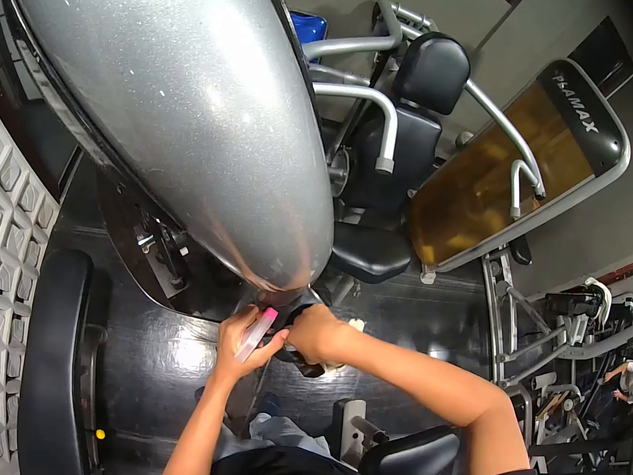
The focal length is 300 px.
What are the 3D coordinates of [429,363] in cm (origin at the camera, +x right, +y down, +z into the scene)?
(13.7, 14.6, 30.9)

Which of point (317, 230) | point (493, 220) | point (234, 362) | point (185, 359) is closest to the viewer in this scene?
point (317, 230)

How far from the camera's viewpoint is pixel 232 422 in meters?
1.124

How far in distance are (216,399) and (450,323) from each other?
1.815m

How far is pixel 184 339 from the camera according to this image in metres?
1.209

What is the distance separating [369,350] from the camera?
328 mm

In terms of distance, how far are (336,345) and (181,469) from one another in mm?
280

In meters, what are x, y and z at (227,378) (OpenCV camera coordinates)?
(-0.126, 0.204, 0.378)

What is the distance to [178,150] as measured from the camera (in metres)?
0.123

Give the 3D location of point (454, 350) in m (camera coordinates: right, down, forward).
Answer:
(0.962, 0.745, 1.752)

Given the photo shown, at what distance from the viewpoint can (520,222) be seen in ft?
3.708

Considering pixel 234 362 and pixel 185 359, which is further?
pixel 185 359

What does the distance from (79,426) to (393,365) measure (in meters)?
0.984

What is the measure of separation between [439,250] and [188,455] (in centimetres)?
176.3

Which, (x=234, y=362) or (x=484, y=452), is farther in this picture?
(x=234, y=362)

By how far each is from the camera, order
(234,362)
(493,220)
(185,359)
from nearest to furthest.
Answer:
(234,362), (185,359), (493,220)

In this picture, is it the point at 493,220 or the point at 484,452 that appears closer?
the point at 484,452

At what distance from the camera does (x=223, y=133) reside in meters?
0.125

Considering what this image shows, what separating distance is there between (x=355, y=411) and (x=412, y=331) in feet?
2.082

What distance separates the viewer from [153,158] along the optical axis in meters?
0.122

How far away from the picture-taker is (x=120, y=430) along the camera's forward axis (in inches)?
35.42

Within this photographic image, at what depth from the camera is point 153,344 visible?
3.717 feet

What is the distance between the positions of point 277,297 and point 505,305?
6.547ft
